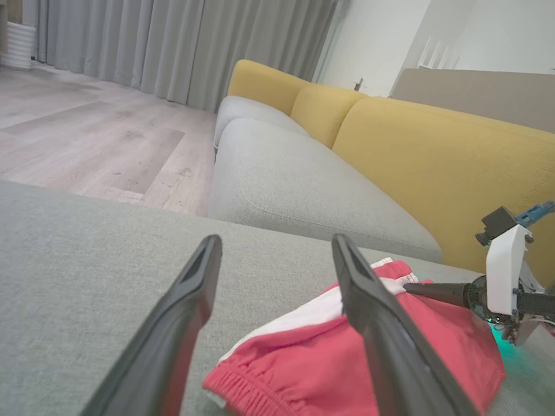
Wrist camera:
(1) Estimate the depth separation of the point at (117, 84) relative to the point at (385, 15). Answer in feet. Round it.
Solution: 4
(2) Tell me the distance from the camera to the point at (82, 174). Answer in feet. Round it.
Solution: 4
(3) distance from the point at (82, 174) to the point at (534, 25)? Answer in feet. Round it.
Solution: 7
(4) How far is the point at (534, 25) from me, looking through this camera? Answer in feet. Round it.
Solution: 4
